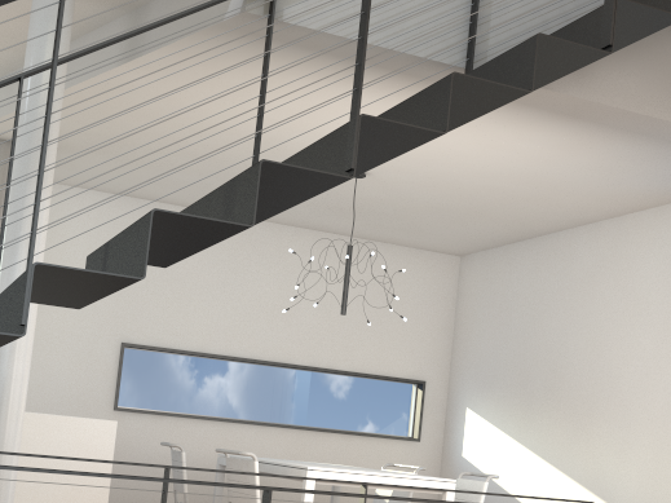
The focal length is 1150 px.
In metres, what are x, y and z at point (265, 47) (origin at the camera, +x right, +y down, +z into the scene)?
(-0.22, -0.66, 3.86)

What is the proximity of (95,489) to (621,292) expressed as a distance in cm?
285

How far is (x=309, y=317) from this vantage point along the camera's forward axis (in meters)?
7.37

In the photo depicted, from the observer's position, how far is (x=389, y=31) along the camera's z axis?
13.3ft

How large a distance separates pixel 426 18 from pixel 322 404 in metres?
3.80

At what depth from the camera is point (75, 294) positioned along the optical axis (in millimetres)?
3142

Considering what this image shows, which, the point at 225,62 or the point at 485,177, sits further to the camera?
the point at 485,177

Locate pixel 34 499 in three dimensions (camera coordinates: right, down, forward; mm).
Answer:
(-1267, 1046, 4838)

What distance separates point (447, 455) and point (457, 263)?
51.7 inches

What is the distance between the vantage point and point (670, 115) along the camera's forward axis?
14.6 ft

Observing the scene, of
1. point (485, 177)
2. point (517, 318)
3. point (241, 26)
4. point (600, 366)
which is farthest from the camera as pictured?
point (517, 318)

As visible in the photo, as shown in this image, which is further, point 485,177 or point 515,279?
point 515,279

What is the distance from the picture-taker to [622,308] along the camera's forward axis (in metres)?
5.94

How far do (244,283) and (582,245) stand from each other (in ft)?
7.01

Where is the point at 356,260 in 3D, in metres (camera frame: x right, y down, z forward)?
(0.14, 0.06, 7.54)

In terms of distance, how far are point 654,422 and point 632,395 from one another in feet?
0.79

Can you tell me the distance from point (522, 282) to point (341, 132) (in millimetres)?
4096

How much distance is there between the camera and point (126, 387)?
699cm

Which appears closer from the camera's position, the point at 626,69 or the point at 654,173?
the point at 626,69

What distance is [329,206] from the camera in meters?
6.69

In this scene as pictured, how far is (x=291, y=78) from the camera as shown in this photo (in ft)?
14.7

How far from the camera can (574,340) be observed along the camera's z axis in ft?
20.7

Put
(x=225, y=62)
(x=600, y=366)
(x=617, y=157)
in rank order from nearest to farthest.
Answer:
(x=225, y=62)
(x=617, y=157)
(x=600, y=366)
